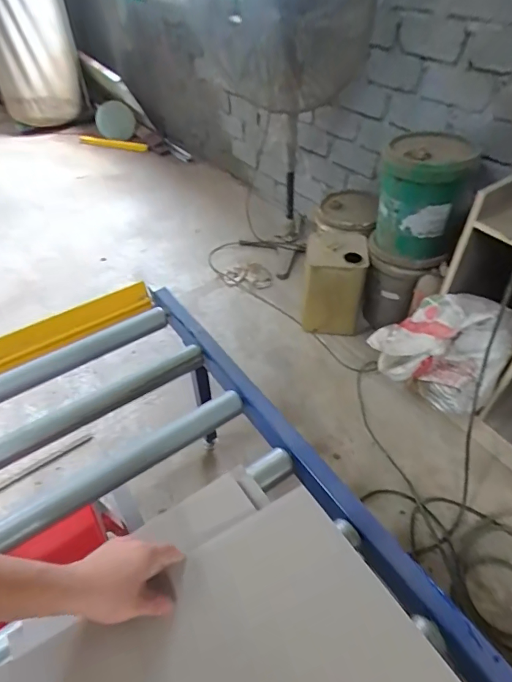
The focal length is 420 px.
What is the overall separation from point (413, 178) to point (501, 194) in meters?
0.321

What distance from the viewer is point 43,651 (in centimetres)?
42.9

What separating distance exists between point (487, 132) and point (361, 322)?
2.833 ft

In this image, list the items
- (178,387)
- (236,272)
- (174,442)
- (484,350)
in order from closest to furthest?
(174,442)
(484,350)
(178,387)
(236,272)

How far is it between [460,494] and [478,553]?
0.161 meters

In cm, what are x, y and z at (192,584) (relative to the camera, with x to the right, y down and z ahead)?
(-7.2, 27.6, 47.8)

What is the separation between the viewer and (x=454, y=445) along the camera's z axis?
53.88 inches

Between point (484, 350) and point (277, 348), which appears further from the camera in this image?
point (277, 348)

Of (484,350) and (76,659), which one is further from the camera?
(484,350)

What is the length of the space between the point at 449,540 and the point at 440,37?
1654 millimetres

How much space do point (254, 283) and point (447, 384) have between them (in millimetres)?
1101

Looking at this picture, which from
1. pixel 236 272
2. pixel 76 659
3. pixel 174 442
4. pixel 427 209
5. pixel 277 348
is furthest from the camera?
pixel 236 272

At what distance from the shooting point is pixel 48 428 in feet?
2.850

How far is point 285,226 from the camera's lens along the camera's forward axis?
2232 millimetres

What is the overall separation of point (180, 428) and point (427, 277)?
1.046 meters

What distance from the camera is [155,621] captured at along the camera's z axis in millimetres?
449

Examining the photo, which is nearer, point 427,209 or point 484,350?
point 484,350

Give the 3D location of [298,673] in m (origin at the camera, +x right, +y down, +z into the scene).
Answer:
(0.043, 0.339, 0.430)

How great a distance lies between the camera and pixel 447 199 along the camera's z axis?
143.9 centimetres

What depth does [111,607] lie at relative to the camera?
411 millimetres

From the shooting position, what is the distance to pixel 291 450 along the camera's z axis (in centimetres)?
86.2

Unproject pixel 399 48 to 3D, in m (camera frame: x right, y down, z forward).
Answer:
(0.543, -1.107, 1.592)

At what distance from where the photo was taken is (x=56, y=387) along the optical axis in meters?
1.657
